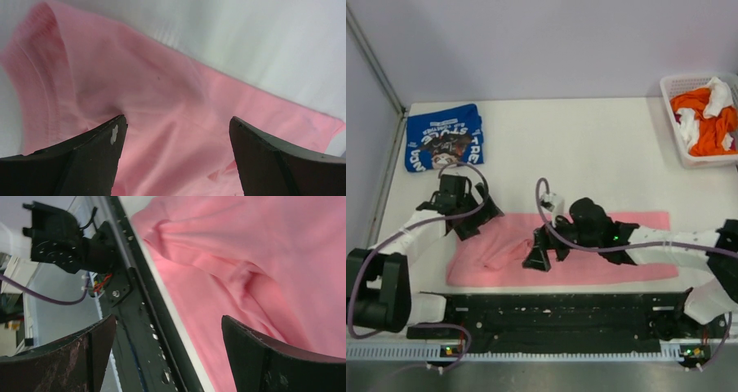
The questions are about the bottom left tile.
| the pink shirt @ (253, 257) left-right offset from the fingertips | 9.9 centimeters right. |
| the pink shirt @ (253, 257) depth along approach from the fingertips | 8.7 centimeters. |
